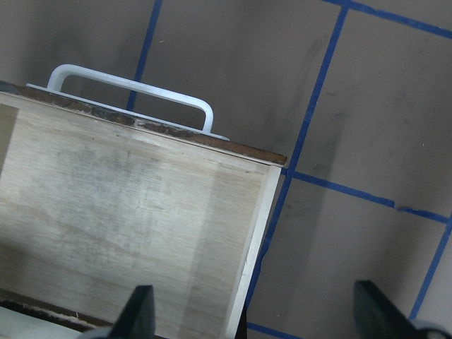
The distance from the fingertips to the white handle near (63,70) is 29 cm.
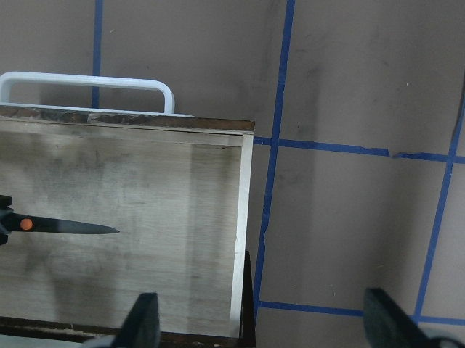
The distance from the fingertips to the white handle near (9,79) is 31 cm.
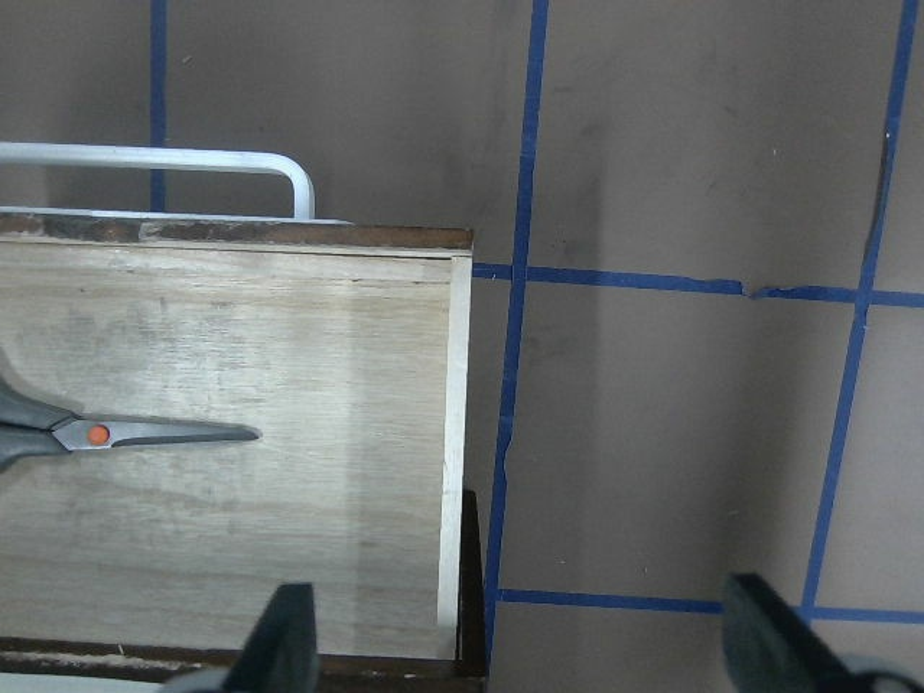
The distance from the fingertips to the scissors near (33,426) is 30 cm.
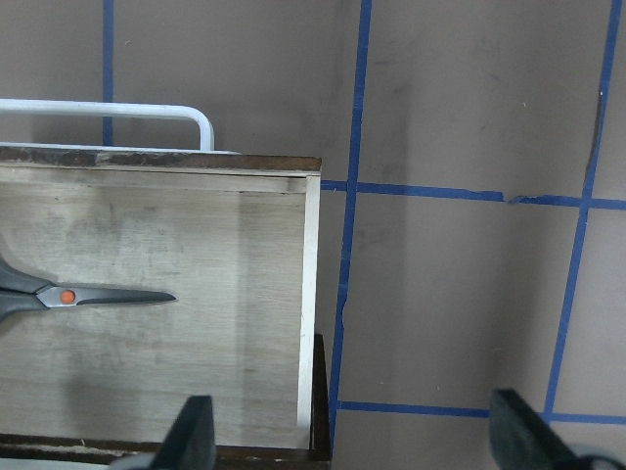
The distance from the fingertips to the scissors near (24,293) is 30 cm.
